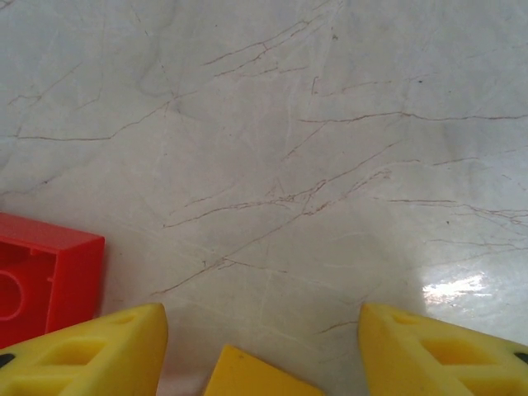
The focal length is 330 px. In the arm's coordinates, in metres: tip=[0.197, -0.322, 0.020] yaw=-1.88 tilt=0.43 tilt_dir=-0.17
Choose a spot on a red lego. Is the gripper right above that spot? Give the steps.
Red lego: pixel (41, 276)
Going straight down, the gripper lands at: (262, 316)
Error right in the image ≈ -0.058 m
Error up in the image ≈ 0.015 m
Image right, in the arm's axes = (cos(yaw), sin(yaw)) = (cos(-1.88), sin(-1.88)) = (-0.304, -0.953)
Image up, in the arm's axes = (-sin(yaw), cos(yaw)) = (0.953, -0.304)
Move = error right * image right + error up * image up = -0.058 * (-0.304, -0.953) + 0.015 * (0.953, -0.304) = (0.032, 0.051) m
Goal = tip + move = (0.197, -0.322) + (0.032, 0.051) = (0.229, -0.271) m
Distance to move = sqrt(0.032^2 + 0.051^2) = 0.060 m
Lined up (within 0.02 m)? 0.060 >= 0.02, so no
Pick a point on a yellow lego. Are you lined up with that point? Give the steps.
Yellow lego: pixel (260, 378)
Going straight down, the gripper lands at: (262, 316)
Error right in the image ≈ -0.001 m
Error up in the image ≈ -0.015 m
Image right, in the arm's axes = (cos(yaw), sin(yaw)) = (cos(-1.88), sin(-1.88)) = (-0.304, -0.953)
Image up, in the arm's axes = (-sin(yaw), cos(yaw)) = (0.953, -0.304)
Move = error right * image right + error up * image up = -0.001 * (-0.304, -0.953) + (-0.015) * (0.953, -0.304) = (-0.014, 0.006) m
Goal = tip + move = (0.197, -0.322) + (-0.014, 0.006) = (0.183, -0.316) m
Distance to move = sqrt((-0.014)^2 + 0.006^2) = 0.015 m
Lined up (within 0.02 m)? 0.015 < 0.02, so yes
